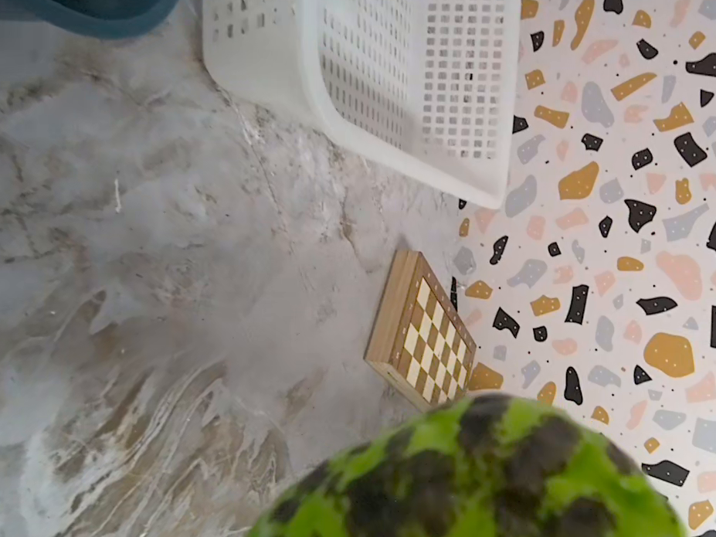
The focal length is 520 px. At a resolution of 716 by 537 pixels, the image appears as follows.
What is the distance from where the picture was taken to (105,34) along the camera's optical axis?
0.728ft

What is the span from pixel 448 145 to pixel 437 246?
5.59 inches

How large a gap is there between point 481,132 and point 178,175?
323mm

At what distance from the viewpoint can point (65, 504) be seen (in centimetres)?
28.0

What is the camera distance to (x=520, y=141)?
732 millimetres

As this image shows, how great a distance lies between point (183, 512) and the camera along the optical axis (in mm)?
338

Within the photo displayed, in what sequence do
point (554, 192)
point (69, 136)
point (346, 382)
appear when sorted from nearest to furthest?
1. point (69, 136)
2. point (346, 382)
3. point (554, 192)

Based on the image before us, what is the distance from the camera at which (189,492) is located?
0.34 m

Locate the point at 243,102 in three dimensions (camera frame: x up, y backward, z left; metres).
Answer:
(0.097, -0.372, 0.068)

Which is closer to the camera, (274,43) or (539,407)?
(539,407)

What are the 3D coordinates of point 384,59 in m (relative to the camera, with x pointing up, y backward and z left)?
(0.178, -0.512, -0.030)

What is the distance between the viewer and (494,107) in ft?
1.77

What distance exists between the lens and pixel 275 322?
40.5 centimetres

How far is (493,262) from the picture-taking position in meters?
0.74

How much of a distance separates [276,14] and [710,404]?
63.5 centimetres

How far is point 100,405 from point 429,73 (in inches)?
16.68

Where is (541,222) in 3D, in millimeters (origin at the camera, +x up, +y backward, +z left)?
(59, -708, -261)

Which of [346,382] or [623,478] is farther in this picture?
[346,382]

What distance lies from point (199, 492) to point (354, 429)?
18.6 centimetres

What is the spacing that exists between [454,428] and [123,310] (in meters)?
0.27

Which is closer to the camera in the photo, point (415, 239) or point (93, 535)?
point (93, 535)

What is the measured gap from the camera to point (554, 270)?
69.3 cm

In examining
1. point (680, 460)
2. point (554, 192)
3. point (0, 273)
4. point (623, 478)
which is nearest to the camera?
point (623, 478)
